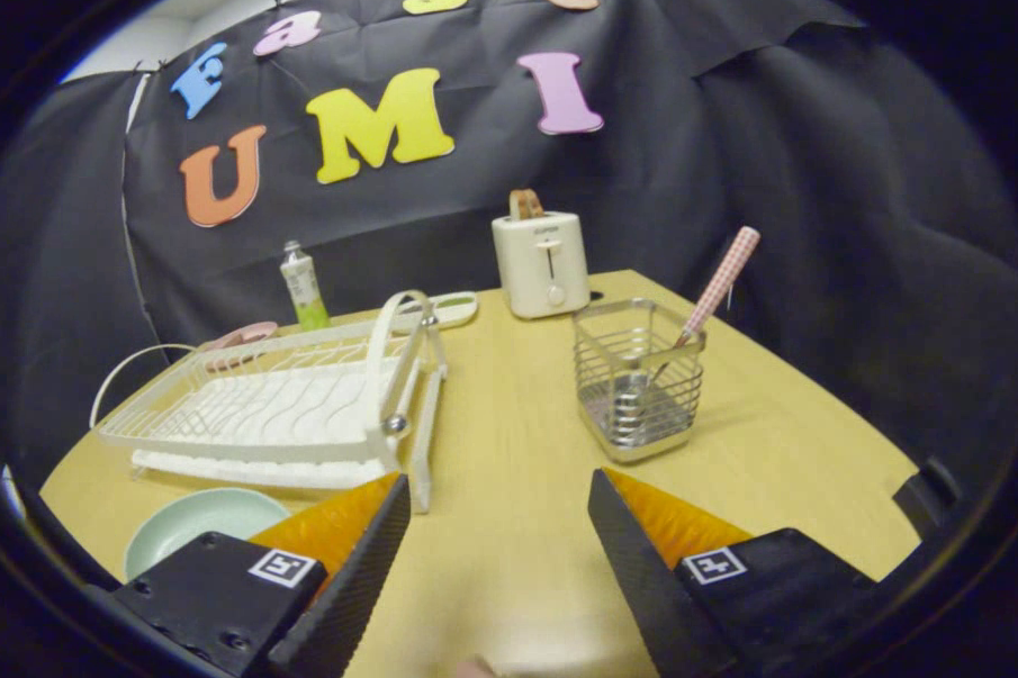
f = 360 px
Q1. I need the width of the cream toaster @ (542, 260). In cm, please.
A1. 12.7 cm

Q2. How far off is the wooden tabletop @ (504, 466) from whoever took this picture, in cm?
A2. 26.7 cm

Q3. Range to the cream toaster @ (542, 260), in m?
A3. 0.507 m

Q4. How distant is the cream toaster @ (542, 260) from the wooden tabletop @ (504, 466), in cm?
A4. 34.6 cm

